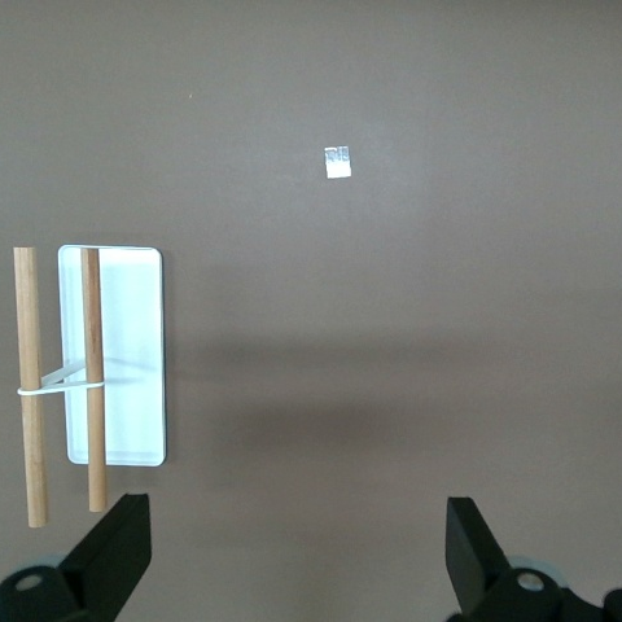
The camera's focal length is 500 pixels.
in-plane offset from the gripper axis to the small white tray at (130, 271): left by 7.9 inches, up by 3.1 inches
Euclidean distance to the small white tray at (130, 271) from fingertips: 16.8 inches
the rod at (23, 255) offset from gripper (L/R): left by 9.2 inches
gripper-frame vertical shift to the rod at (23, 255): up by 3.5 inches
